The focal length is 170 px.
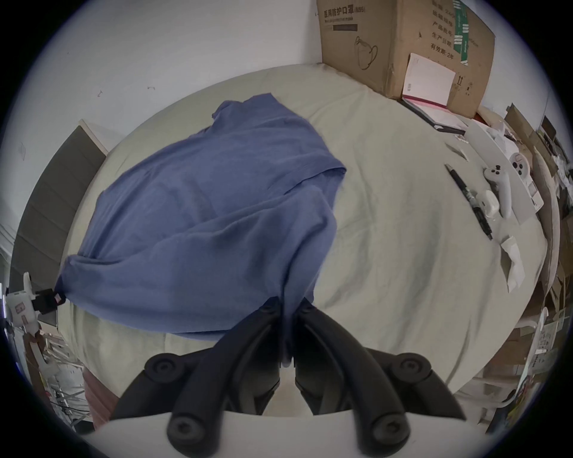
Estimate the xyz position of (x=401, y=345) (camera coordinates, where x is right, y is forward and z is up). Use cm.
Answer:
(10.6, 10.7, -10.7)

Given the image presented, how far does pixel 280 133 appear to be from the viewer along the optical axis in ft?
0.812

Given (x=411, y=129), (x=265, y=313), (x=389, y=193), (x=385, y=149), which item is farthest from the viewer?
(x=411, y=129)

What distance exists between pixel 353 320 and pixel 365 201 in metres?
0.127

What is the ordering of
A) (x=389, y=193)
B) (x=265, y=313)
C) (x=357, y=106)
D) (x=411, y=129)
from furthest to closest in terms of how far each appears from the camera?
(x=357, y=106), (x=411, y=129), (x=389, y=193), (x=265, y=313)

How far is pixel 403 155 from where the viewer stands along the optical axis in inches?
8.10

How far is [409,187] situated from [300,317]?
0.210m

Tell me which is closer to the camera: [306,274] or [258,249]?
[306,274]

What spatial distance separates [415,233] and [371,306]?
0.096 metres

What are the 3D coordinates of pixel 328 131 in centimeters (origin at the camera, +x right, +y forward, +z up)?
(7.0, 24.7, 16.4)

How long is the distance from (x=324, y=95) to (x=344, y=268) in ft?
1.330

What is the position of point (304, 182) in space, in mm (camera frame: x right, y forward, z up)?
(21, 196, 55)

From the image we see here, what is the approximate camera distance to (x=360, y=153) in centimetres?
21.5

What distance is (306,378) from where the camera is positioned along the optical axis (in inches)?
2.75

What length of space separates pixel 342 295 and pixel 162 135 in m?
0.608

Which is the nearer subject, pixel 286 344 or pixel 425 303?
pixel 286 344

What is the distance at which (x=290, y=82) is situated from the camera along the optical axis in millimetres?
410

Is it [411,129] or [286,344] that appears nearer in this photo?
[286,344]

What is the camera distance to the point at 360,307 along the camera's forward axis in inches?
5.23

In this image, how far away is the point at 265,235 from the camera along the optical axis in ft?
0.487

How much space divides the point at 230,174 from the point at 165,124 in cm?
52.4

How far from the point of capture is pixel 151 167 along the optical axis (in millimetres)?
273

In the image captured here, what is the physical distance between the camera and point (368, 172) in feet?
0.648
